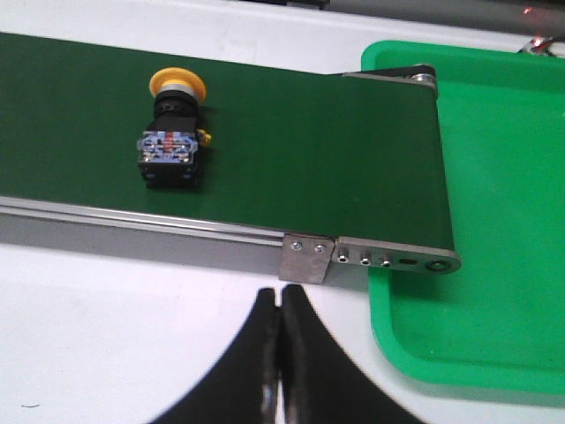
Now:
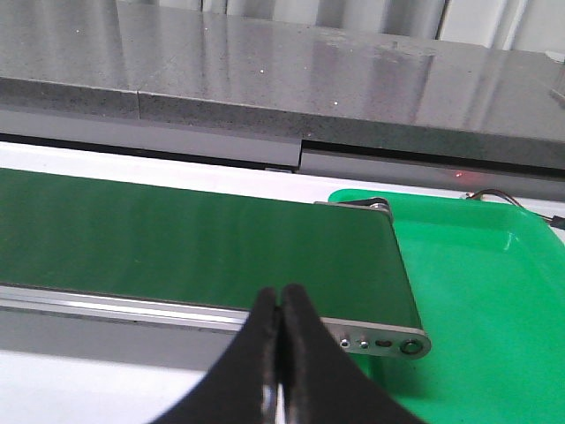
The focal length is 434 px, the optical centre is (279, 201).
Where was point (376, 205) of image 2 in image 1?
[420, 76]
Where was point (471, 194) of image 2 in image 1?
[539, 43]
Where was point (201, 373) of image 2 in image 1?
[216, 269]
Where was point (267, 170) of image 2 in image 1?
[289, 5]
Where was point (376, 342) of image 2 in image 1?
[400, 260]
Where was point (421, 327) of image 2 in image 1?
[453, 248]
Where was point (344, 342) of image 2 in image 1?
[365, 261]
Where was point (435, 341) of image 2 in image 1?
[464, 236]
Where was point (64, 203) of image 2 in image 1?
[45, 81]
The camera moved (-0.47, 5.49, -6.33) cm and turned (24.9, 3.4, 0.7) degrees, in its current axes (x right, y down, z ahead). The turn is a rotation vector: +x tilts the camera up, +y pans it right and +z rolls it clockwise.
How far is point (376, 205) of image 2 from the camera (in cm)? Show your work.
In image 1: (420, 76)
Lens distortion: small
With the camera's turn undone = (420, 76) rotated by (-24.9, -3.4, -0.7) degrees = (388, 267)
Shift in y = 267 - 205 = 62 px
Pixels from centre = 267 - 201 = 66 px
Depth = (focal length · move down - pixels from centre · move ahead) / shift = (434 · 5.49 - 66 · (-6.33)) / 62 = (2382.66 - (-417.78)) / 62 = 2800.44 / 62 = 45.2 cm
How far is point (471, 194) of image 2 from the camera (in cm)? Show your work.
In image 1: (539, 43)
Lens distortion: small
With the camera's turn undone = (539, 43) rotated by (-24.9, -3.4, -0.7) degrees = (491, 237)
Shift in y = 237 - 194 = 43 px
Pixels from centre = 237 - 201 = 36 px
Depth = (focal length · move down - pixels from centre · move ahead) / shift = (434 · 5.49 - 36 · (-6.33)) / 43 = (2382.66 - (-227.88)) / 43 = 2610.54 / 43 = 60.7 cm
